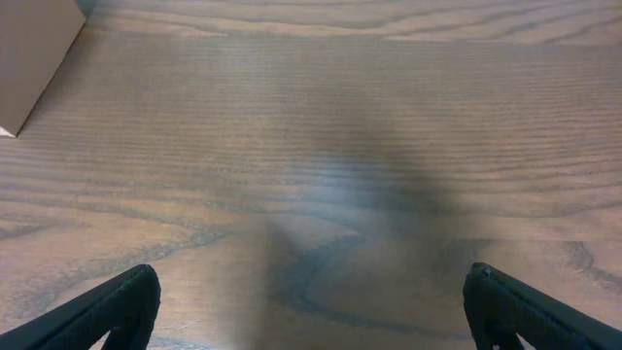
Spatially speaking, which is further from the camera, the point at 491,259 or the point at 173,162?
the point at 173,162

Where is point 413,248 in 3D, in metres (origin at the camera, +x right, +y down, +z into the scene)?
(0.063, 0.045, 0.188)

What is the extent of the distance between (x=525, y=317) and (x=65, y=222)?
0.771 ft

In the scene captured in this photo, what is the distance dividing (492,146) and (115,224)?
0.846 ft

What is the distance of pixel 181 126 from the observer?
0.754 feet

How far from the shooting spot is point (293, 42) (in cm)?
27.4

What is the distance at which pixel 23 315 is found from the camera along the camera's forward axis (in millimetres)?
169

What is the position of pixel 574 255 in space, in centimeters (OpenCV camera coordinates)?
(15.9, 4.9, 18.7)

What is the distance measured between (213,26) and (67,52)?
0.125 metres

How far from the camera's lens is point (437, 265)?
183 millimetres

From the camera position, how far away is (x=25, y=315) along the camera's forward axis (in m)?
0.169

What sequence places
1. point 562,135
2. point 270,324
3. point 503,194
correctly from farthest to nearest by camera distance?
point 562,135, point 503,194, point 270,324

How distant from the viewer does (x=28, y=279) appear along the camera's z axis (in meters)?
0.178

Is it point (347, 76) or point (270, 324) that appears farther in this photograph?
point (347, 76)

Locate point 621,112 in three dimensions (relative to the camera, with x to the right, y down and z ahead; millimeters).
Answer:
(240, -47, 240)

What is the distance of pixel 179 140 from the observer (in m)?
0.224

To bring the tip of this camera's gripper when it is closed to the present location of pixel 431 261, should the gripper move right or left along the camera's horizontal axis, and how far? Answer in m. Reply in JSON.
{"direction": "right", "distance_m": 0.072}

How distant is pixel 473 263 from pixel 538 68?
188 millimetres

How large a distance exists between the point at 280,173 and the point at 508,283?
0.501ft

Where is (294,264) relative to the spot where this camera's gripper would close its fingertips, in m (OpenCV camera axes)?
(-0.007, 0.018, 0.088)

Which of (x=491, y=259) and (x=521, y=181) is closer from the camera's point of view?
(x=491, y=259)

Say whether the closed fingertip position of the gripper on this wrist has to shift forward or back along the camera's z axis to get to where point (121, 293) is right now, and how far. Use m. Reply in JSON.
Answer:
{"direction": "back", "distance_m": 0.018}

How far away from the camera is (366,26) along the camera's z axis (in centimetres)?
28.5

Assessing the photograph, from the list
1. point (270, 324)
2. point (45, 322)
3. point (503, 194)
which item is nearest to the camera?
point (45, 322)

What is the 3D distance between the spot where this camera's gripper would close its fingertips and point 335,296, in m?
0.088

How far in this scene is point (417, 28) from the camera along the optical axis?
0.935 ft

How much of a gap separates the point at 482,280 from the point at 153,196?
0.621ft
